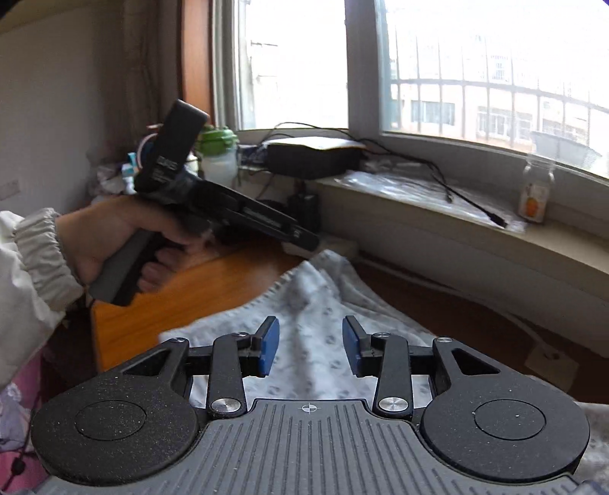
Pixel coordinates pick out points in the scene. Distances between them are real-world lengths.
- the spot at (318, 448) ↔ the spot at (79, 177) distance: 73.0 in
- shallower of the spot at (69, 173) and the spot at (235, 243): The spot at (235, 243)
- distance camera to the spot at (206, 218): 8.2 in
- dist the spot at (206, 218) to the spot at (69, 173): 67.0 in
